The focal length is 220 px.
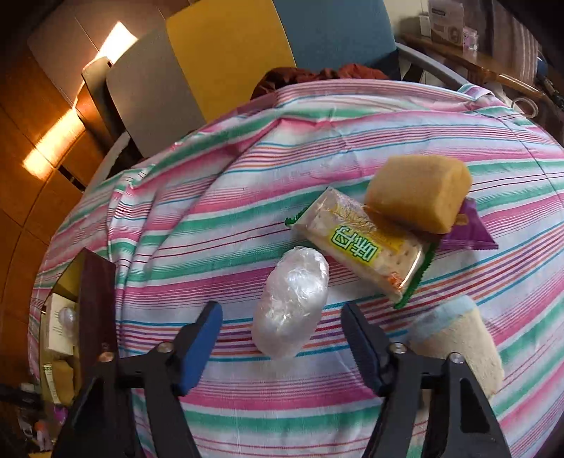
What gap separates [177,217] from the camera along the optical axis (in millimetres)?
226

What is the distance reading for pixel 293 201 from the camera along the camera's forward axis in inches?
7.50

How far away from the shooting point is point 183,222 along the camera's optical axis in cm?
20.3

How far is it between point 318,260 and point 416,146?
0.603 feet

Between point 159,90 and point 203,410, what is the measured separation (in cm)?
92.7

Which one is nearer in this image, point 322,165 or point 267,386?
point 267,386

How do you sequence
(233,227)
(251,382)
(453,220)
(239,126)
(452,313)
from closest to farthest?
1. (452,313)
2. (453,220)
3. (251,382)
4. (233,227)
5. (239,126)

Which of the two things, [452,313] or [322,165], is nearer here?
[452,313]

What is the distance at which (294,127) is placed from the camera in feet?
0.74

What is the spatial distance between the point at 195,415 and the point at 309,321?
124 millimetres

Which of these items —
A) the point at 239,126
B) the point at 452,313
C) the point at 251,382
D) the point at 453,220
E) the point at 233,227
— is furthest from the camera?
the point at 239,126

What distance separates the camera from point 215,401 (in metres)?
0.13

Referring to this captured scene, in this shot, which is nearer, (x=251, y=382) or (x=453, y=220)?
(x=453, y=220)

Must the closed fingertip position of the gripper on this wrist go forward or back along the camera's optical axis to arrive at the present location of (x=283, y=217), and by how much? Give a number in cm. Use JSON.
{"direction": "forward", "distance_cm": 5.7}

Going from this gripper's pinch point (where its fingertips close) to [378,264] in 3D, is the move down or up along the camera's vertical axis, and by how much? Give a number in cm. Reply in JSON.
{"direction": "up", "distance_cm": 2.5}

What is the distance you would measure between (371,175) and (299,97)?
5.62 inches

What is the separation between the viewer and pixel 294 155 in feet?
0.72

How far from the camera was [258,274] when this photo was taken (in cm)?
17.0

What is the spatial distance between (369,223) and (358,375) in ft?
0.34

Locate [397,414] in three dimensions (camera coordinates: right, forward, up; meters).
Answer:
(0.033, 0.041, -0.047)

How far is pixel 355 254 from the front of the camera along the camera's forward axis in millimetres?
135

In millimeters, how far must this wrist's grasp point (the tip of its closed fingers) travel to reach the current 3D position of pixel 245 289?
47

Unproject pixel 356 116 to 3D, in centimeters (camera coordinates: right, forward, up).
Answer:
(9.6, 22.9, 16.7)

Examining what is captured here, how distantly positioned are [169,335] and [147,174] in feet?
0.80

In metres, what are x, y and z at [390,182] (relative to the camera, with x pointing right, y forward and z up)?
(0.077, 0.135, 0.045)

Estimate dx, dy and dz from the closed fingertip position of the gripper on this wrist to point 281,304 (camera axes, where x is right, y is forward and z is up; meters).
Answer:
(-0.001, -0.012, 0.005)

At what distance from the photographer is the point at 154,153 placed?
0.79 meters
